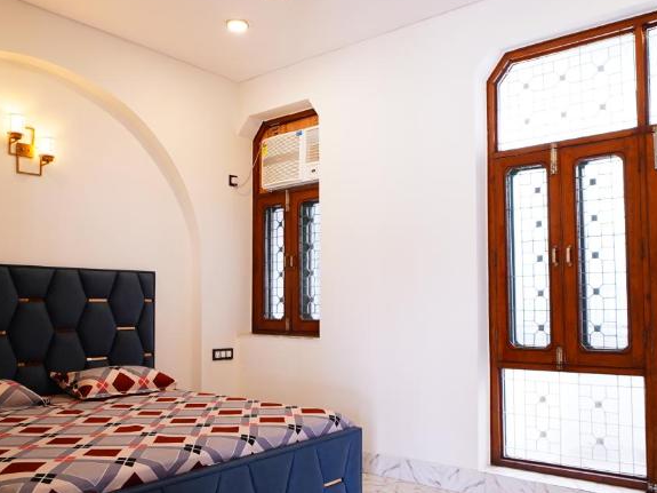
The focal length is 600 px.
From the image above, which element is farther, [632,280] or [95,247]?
[95,247]

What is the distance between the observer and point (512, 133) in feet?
13.1

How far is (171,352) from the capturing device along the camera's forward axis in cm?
481

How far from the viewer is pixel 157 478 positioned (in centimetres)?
233

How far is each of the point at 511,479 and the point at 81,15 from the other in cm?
415

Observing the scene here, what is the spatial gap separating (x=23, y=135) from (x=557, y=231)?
11.5 feet

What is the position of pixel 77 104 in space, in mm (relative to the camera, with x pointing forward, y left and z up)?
(4378, 1821, 1017)

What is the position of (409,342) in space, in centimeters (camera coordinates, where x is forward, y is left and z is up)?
(416, -56, -68)

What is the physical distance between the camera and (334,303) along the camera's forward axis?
15.2ft

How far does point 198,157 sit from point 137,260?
1022 millimetres

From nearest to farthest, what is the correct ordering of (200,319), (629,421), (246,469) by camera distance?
(246,469) → (629,421) → (200,319)

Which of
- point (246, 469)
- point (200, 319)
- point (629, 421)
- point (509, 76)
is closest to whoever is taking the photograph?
point (246, 469)

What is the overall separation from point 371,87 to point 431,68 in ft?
1.65

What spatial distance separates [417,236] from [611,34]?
5.48 feet

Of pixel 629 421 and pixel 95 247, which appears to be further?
pixel 95 247

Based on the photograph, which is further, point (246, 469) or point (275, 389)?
point (275, 389)

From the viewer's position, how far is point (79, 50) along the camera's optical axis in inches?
168

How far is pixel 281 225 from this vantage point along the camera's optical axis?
5.31m

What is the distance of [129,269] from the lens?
4594mm

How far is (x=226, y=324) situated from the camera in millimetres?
5162

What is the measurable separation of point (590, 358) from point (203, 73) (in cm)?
374

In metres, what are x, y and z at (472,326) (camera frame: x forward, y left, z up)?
(3.84, -0.93, -0.52)

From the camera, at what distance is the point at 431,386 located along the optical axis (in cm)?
401
